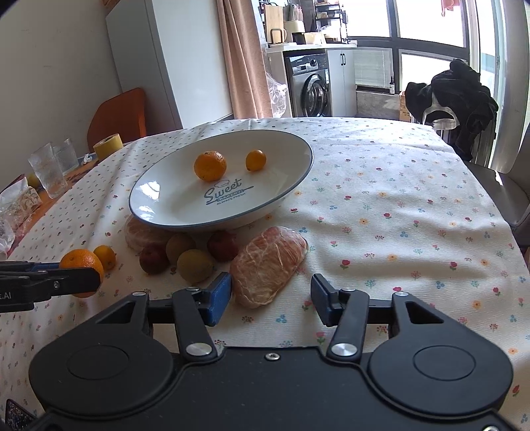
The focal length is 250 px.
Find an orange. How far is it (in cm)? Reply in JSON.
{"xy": [210, 163], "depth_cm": 28.2}
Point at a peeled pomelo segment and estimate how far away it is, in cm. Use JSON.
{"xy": [140, 235], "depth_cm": 21.1}
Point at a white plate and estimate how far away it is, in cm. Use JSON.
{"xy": [168, 196], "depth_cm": 28.2}
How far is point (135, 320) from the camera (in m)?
0.067
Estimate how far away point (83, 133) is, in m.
1.030
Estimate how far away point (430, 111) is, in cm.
85.6
